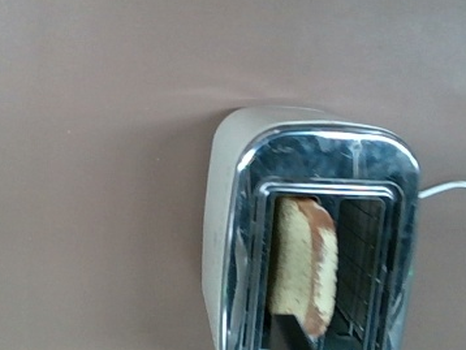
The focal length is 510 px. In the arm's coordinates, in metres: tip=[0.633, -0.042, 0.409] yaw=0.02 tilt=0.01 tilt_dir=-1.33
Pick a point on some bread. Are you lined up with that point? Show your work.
Bread: pixel (303, 253)
Spot straight below the gripper: (146, 148)
Offset right in the picture ≈ 0.119 m
Offset up in the picture ≈ -0.052 m
Picture right, in the arm's axes = (cos(yaw), sin(yaw)) = (cos(0.02), sin(0.02)) = (1.000, 0.020)
Picture up, in the arm's axes = (-sin(yaw), cos(yaw)) = (-0.020, 1.000)
Move = offset right × picture right + offset up × picture up = 0.119 × (1.000, 0.020) + (-0.052) × (-0.020, 1.000) = (0.120, -0.050) m
Target = tip + move = (0.633, -0.042) + (0.120, -0.050) = (0.753, -0.092) m
Length of the move = √(0.120² + (-0.050)²) = 0.130 m
Lined up (within 0.02 m)? 0.130 ≥ 0.02, so no
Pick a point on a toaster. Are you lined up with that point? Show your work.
Toaster: pixel (275, 152)
Spot straight below the gripper: (146, 148)
Offset right in the picture ≈ 0.102 m
Offset up in the picture ≈ 0.020 m
Picture right, in the arm's axes = (cos(yaw), sin(yaw)) = (cos(0.02), sin(0.02)) = (1.000, 0.020)
Picture up, in the arm's axes = (-sin(yaw), cos(yaw)) = (-0.020, 1.000)
Move = offset right × picture right + offset up × picture up = 0.102 × (1.000, 0.020) + 0.020 × (-0.020, 1.000) = (0.102, 0.022) m
Target = tip + move = (0.633, -0.042) + (0.102, 0.022) = (0.735, -0.020) m
Length of the move = √(0.102² + 0.022²) = 0.104 m
Lined up (within 0.02 m)? 0.104 ≥ 0.02, so no
